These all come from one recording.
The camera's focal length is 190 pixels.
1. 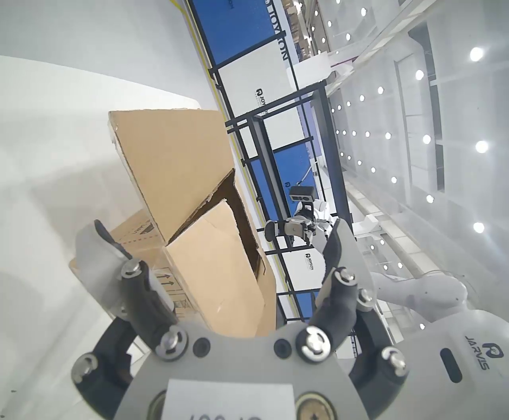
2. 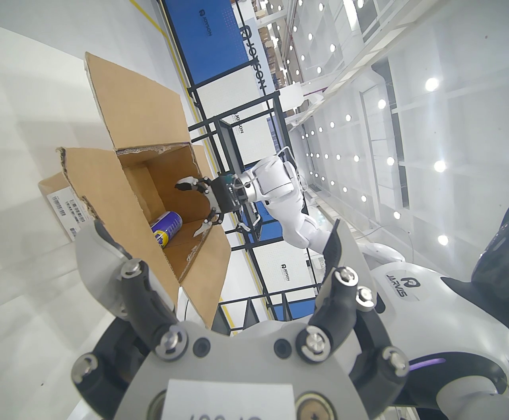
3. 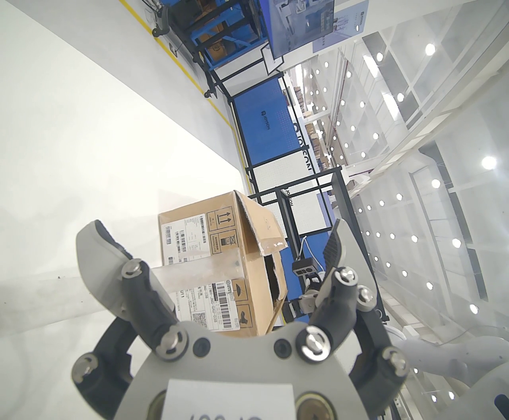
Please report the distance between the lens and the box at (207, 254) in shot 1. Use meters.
Looks like 0.24 m.

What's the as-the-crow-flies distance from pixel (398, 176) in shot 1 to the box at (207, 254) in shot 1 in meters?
Roughly 6.04 m in a straight line.

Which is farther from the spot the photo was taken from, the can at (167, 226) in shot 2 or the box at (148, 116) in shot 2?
I'd go with the can.

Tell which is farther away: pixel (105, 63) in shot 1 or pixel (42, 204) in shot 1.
Pixel (105, 63) in shot 1 lies farther out.

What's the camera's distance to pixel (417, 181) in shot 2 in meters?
Roughly 4.01 m.

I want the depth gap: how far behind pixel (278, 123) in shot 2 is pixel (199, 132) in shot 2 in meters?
1.96 m.

